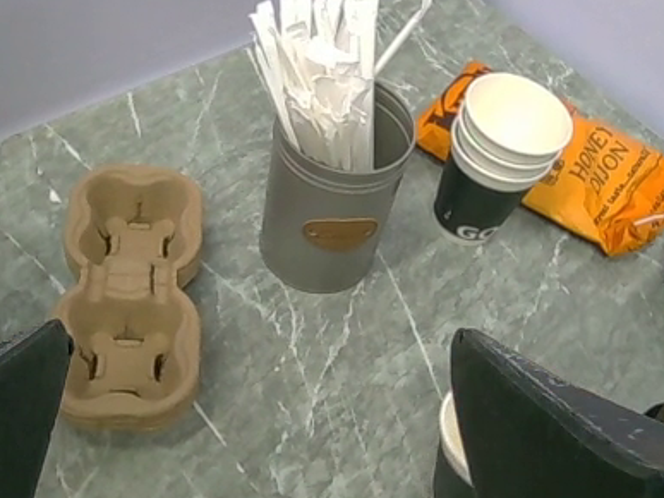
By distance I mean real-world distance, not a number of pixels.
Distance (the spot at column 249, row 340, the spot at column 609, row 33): 59.2 centimetres
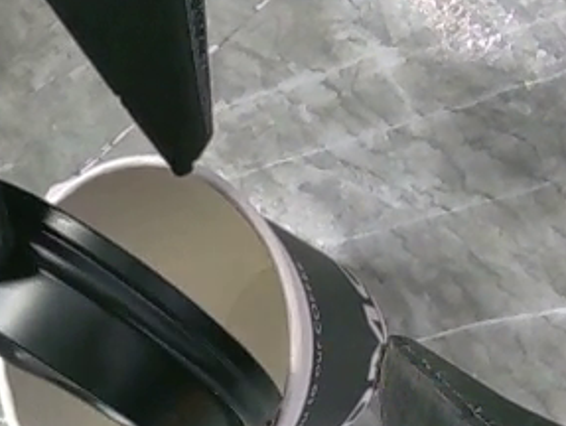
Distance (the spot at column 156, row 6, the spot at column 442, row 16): 15.5 centimetres
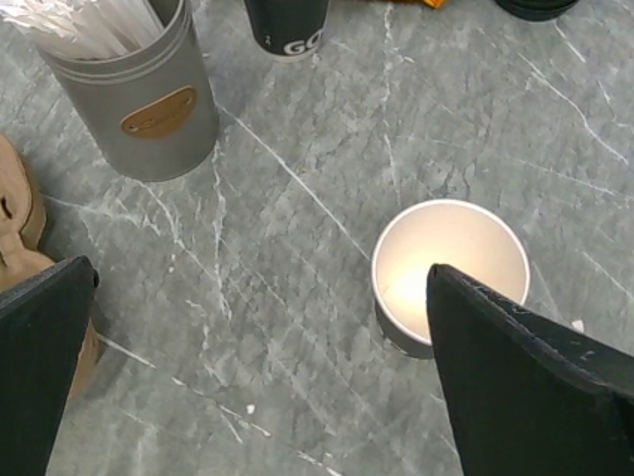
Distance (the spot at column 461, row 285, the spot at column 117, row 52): 28.1 centimetres
